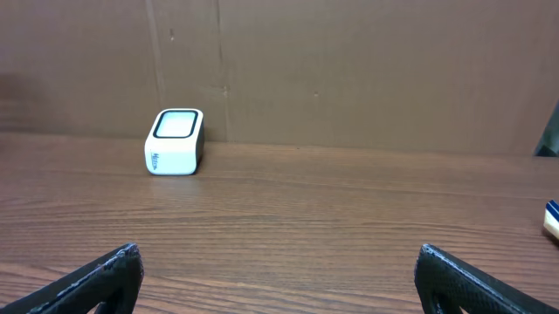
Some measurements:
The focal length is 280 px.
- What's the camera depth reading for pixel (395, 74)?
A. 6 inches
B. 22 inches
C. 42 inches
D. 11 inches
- B. 22 inches
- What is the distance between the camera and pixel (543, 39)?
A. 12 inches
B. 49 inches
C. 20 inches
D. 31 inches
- C. 20 inches
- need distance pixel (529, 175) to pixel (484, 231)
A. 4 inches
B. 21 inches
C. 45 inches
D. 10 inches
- D. 10 inches
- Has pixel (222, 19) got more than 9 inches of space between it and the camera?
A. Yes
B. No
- A. Yes
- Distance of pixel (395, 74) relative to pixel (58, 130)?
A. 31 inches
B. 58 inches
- A. 31 inches
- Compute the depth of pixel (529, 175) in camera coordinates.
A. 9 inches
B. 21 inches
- B. 21 inches
